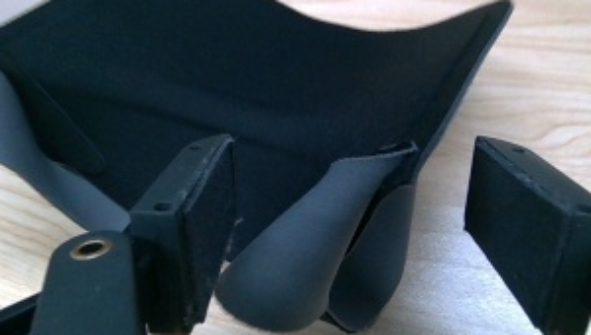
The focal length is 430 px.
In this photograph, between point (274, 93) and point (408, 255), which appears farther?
point (274, 93)

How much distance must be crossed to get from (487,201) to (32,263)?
0.16 metres

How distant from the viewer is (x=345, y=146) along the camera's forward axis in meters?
0.17

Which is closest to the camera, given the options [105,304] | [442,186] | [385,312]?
[105,304]

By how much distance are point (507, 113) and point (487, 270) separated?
0.07 m

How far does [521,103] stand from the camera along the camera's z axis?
0.569 feet

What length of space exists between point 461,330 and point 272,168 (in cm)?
9.2

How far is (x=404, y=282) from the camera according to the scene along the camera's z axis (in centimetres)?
14.1

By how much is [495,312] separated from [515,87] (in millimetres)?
98

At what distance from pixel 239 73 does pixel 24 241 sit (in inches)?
4.28

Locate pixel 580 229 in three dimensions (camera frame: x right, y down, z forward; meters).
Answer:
(0.045, 0.010, 0.065)

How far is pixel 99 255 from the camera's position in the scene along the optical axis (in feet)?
0.21

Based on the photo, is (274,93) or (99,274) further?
(274,93)

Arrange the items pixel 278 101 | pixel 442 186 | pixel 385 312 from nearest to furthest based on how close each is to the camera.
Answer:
pixel 385 312
pixel 442 186
pixel 278 101

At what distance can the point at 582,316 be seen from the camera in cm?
6.9

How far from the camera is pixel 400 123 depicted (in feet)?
0.56

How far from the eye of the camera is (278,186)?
176 millimetres

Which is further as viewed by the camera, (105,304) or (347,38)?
(347,38)

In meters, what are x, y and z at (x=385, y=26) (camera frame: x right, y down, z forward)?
(0.046, -0.072, 0.213)

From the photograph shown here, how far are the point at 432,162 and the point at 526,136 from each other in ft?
0.13

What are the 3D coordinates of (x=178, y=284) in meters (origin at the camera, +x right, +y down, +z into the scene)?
(-0.019, 0.019, 0.071)

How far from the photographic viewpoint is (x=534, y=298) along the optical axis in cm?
7.3

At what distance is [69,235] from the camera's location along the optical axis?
0.17m
